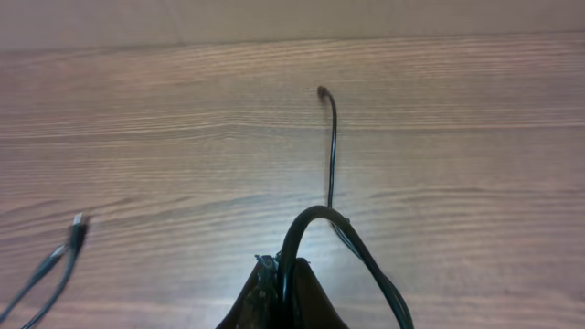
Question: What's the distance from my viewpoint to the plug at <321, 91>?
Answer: Roughly 42.5 cm.

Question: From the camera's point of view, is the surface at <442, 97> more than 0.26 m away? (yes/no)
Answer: Yes.

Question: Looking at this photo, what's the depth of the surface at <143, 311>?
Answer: I'd say 32.0 cm.

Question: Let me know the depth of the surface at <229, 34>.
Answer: 45.6 cm, roughly.

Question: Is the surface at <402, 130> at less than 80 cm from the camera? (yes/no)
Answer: Yes.

